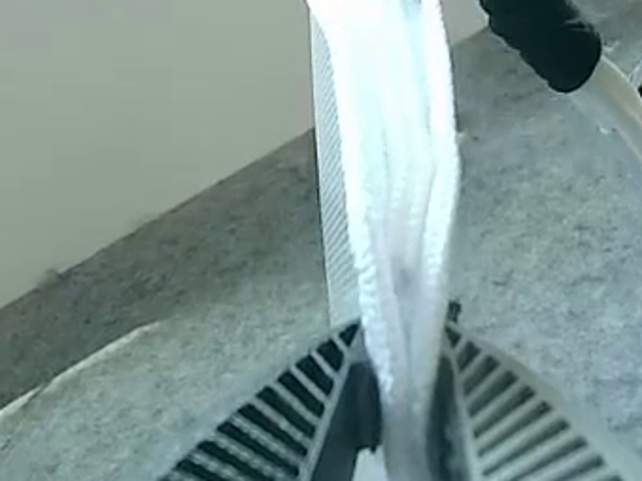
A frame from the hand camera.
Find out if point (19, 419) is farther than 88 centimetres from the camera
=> No.
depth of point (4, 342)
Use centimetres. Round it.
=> Approximately 48 centimetres.
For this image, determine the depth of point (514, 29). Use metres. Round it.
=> Approximately 0.19 metres.
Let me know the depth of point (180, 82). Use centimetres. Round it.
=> Approximately 50 centimetres.
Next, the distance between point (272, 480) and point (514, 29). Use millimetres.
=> Approximately 130 millimetres.
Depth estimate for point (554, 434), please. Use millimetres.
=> Approximately 102 millimetres.
